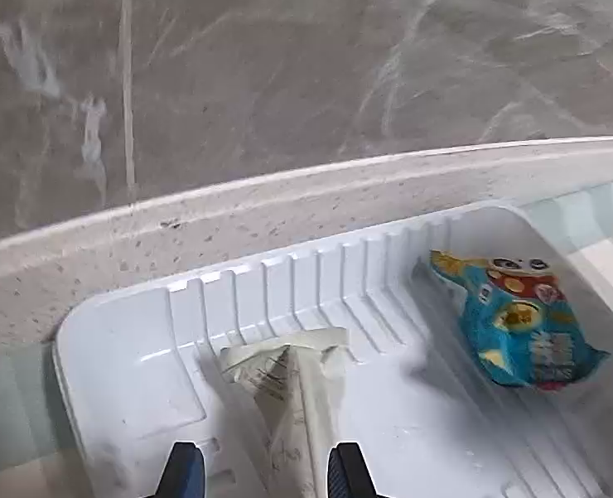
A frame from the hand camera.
is there a blue snack bag here
(yes/no)
Yes.
Tell me the distance from the viewpoint to point x=449, y=76. Use a full sentence.
The photo places point x=449, y=76 at a depth of 10.1 inches.
The white ribbed tray at x=115, y=371 — depth? Use a full sentence. Answer 'unknown' if you can't see it.
From the viewpoint of this photo, the white ribbed tray at x=115, y=371 is 8.0 inches away.
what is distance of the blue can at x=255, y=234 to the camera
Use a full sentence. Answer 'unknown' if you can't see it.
unknown
